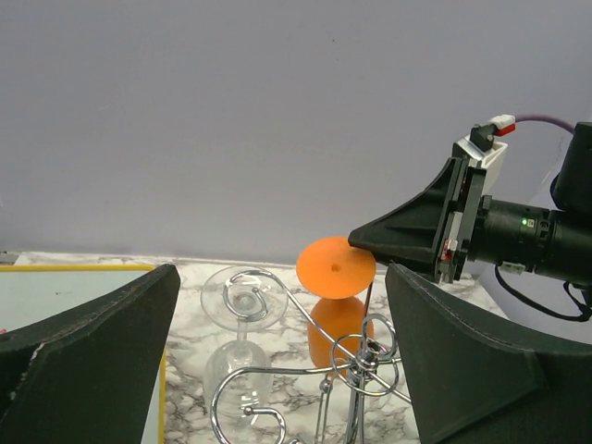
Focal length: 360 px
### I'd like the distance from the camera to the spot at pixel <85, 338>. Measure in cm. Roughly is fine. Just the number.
8

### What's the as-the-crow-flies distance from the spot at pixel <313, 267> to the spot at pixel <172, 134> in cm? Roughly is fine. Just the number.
42

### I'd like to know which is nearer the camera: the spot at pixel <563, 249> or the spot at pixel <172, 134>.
spot at pixel <563, 249>

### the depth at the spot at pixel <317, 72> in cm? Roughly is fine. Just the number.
61

